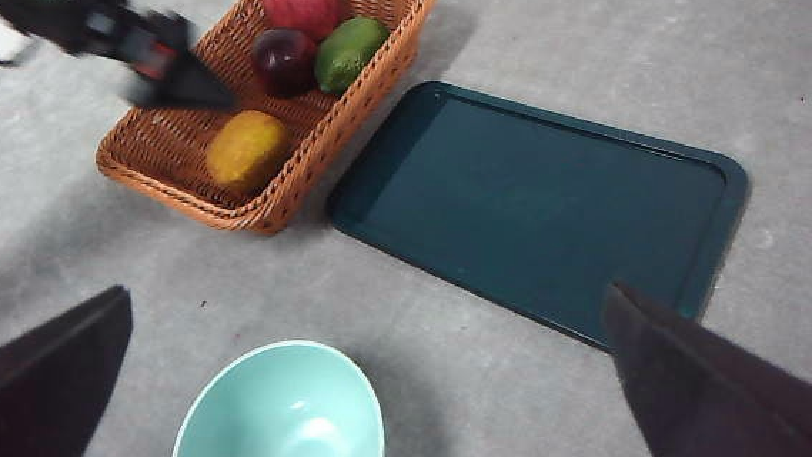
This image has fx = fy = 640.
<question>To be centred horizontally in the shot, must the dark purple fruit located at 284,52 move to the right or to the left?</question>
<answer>right</answer>
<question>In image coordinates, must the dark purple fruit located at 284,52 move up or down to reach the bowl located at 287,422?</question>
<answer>down</answer>
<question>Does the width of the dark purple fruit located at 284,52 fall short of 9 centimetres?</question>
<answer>Yes.</answer>
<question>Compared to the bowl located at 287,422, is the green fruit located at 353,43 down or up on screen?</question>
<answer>up</answer>
